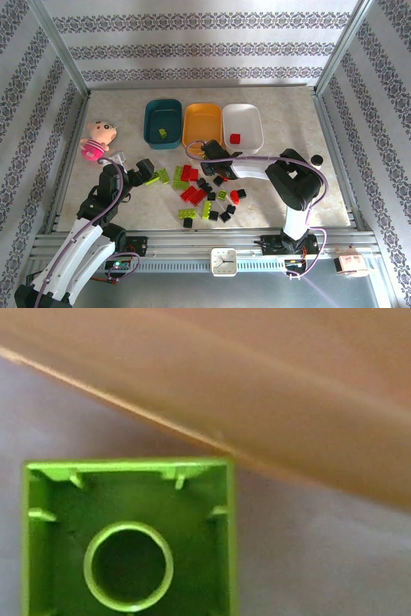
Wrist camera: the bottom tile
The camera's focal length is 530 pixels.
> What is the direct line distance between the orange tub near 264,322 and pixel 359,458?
3.1 centimetres
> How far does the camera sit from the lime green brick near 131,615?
The depth is 7.9 centimetres.
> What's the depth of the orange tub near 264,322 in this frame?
Estimated at 10.4 centimetres.
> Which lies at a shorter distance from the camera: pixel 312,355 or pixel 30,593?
Should be pixel 30,593.
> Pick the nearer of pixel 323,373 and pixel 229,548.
Closer: pixel 229,548
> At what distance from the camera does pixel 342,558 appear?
Roughly 10.0 centimetres.
